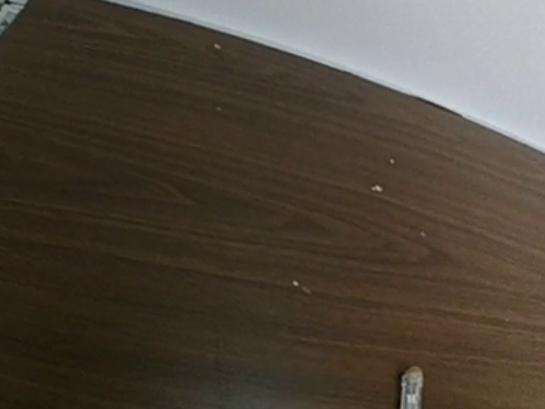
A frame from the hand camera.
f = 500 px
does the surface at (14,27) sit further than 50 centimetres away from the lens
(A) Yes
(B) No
B
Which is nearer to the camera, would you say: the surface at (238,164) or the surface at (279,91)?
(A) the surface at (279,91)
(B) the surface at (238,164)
B
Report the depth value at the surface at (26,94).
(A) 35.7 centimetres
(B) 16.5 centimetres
A
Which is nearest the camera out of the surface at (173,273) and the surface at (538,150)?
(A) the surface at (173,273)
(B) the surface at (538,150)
A
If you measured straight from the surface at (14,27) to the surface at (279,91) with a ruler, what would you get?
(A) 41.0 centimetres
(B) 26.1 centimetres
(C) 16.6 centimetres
B
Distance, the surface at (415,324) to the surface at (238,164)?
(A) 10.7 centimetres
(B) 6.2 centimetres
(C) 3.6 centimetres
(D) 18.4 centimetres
D
